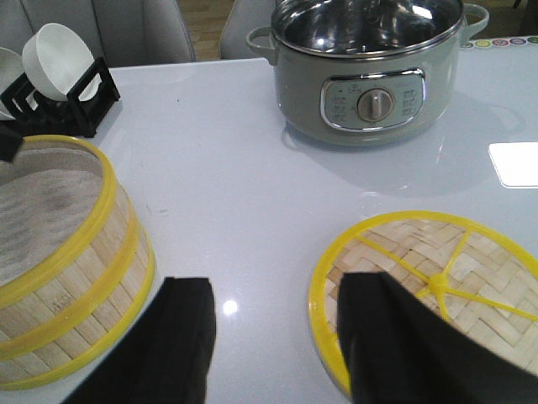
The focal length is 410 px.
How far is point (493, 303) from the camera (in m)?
0.350
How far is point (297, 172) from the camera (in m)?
0.549
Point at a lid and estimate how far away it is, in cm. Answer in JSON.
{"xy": [331, 29], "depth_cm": 58.7}
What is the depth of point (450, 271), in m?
0.372
